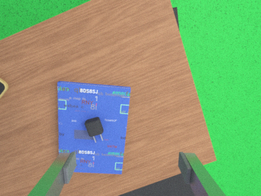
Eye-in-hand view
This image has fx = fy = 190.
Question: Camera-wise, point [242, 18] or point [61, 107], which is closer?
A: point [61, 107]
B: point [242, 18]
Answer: A: point [61, 107]

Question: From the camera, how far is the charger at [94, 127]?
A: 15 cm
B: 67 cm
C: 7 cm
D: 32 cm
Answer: D: 32 cm

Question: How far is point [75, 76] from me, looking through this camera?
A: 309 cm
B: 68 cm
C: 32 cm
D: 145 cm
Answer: C: 32 cm

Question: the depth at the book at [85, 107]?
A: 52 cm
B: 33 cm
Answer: B: 33 cm

